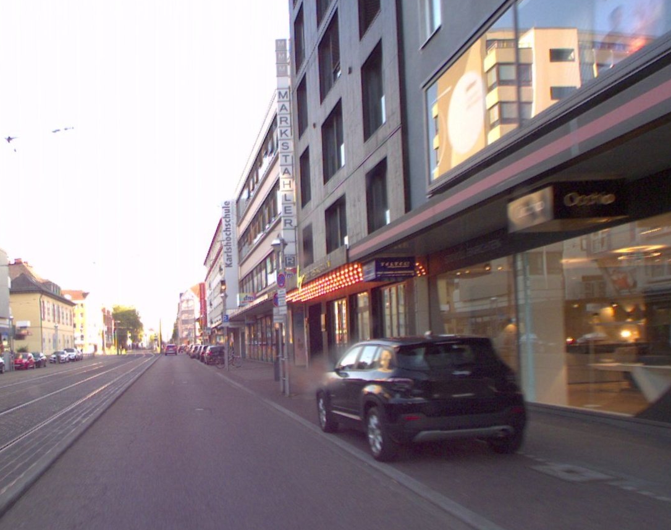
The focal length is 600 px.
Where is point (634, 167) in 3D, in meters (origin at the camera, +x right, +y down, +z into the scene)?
(3.59, -1.13, 9.23)

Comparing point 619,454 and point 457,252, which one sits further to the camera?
point 457,252

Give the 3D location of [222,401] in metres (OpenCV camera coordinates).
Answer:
(-2.93, 3.50, 15.32)

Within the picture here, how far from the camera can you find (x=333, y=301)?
84.0 ft

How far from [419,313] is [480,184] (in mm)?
7041

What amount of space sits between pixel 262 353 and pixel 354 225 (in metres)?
23.7

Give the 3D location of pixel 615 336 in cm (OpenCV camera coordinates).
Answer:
(667, 192, 1755)

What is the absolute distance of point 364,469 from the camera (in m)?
7.37

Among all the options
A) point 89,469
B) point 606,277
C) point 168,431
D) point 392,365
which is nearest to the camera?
point 89,469

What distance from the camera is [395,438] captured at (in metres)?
7.53

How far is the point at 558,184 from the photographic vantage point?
9.22 metres

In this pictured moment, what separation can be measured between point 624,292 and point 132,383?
15726 millimetres

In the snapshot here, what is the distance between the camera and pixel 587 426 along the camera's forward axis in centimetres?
1001

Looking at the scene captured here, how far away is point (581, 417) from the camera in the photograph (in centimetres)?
1090

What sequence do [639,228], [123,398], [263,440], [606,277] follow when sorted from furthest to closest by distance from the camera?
[606,277], [123,398], [639,228], [263,440]

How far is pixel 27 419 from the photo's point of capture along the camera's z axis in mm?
10741

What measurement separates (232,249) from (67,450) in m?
48.2

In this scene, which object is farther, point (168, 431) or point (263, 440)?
point (168, 431)

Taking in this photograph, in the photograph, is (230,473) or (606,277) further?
(606,277)

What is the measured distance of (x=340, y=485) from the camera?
21.5 ft

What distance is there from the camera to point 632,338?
17658mm

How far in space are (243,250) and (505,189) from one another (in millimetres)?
46952

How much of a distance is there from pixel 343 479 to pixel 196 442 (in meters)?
2.98
